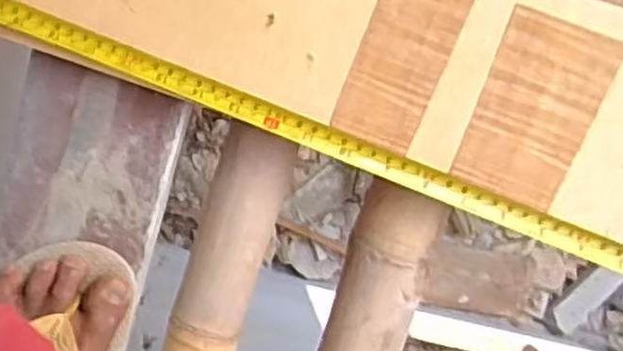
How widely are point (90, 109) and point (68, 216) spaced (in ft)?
0.247

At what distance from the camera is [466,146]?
48.0 centimetres

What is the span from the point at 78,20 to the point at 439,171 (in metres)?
0.250

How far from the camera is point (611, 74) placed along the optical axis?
471mm

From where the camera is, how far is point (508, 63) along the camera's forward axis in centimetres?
46.9

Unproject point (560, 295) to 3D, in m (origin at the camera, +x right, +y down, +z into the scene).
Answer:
(0.742, 0.368, 2.415)

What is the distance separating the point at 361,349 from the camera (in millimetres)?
517

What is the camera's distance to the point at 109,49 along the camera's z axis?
461mm

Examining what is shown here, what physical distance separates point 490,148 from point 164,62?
210 mm

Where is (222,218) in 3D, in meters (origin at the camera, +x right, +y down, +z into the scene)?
(-0.063, 0.030, 0.505)

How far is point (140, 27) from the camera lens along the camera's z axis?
467 mm

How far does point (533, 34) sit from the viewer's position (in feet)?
1.517

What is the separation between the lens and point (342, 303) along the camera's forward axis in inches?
20.68

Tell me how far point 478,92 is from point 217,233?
19.0 centimetres

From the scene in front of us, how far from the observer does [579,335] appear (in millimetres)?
2453

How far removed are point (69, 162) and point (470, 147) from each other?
261 mm

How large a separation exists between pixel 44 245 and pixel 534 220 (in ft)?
1.046

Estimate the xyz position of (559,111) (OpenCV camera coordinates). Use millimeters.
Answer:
(144, -38, 474)
